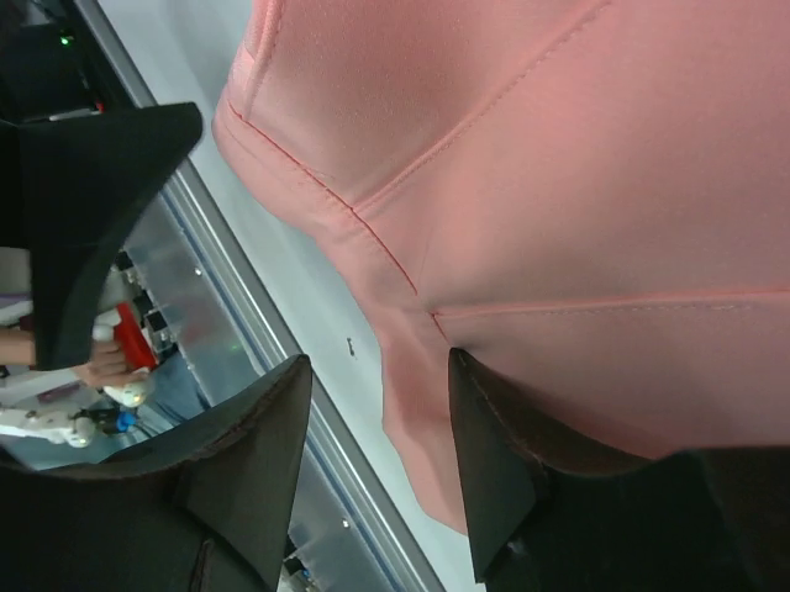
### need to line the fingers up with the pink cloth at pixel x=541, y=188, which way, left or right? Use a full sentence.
For alignment with the pink cloth, the direction of travel is right.

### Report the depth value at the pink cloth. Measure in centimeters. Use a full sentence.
Along the camera's viewing axis, the pink cloth is 8.9 centimetres out.

